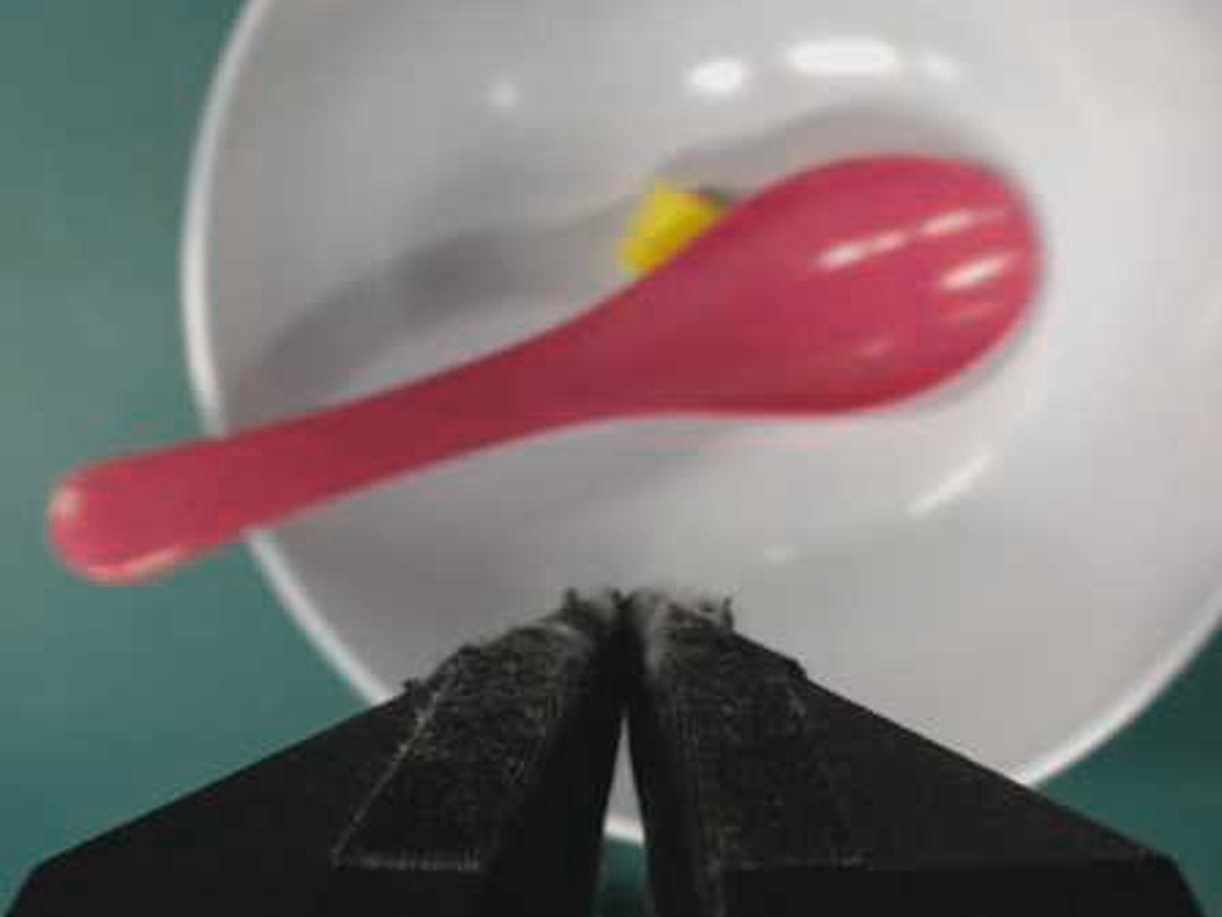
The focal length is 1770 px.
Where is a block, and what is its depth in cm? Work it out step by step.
Position in the image: (666, 225)
Endpoints: (619, 255), (696, 194)
Size in pixels = √((696 − 619)² + (255 − 194)²) = 98 px
True size ≈ 1.6 cm
Depth = focal length × true size ÷ size in pixels = 1770 × 1.6 ÷ 98 = 28.9 cm
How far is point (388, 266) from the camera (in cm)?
28.6
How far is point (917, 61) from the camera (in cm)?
27.9
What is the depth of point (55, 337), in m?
0.329
